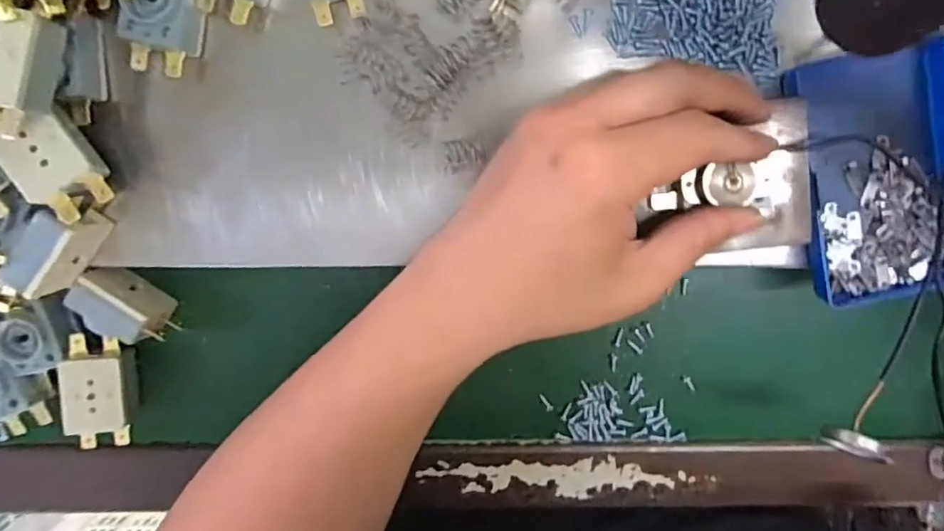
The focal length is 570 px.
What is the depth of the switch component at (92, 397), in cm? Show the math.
Edge pixels: (82, 333), (82, 449)
Physical size ~ 5.7 cm
Apparent size = 449 - 333 = 116 px
Depth = focal length * physical size / apparent size = 570 * 5.7 / 116 = 28.0 cm
